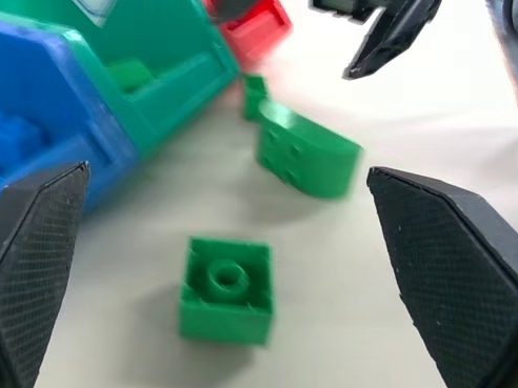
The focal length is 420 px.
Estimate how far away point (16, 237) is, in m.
0.065
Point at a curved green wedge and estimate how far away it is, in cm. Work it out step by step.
Position in the image: (306, 150)
Edge pixels: (259, 131), (351, 179)
Size in pixels = sqrt((351 - 259)^2 + (179 - 131)^2) = 104 px
Real size: about 5.5 cm
Distance from the camera = focal length * real size / size in pixels = 420 * 5.5 / 104 = 22.2 cm
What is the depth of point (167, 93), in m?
0.223
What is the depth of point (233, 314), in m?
0.133
